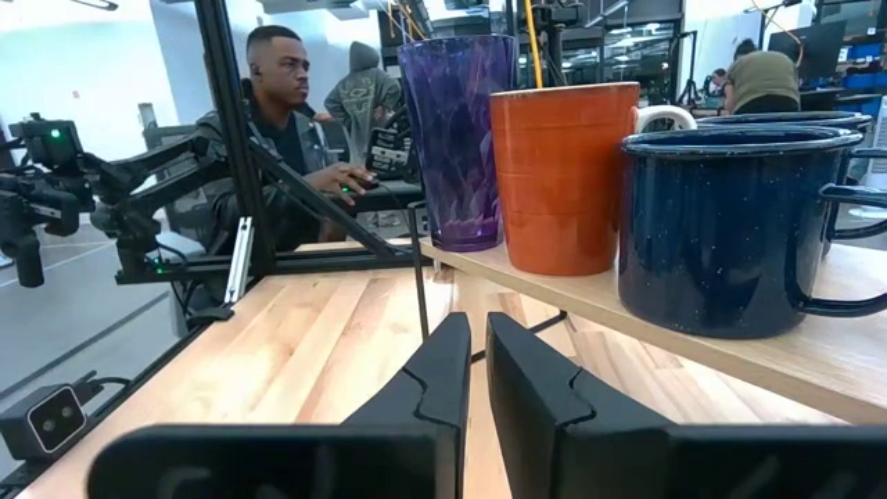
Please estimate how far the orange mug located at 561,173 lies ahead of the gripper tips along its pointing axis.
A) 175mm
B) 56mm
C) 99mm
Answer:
A
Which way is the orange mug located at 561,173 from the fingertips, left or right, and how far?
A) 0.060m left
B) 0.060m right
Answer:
B
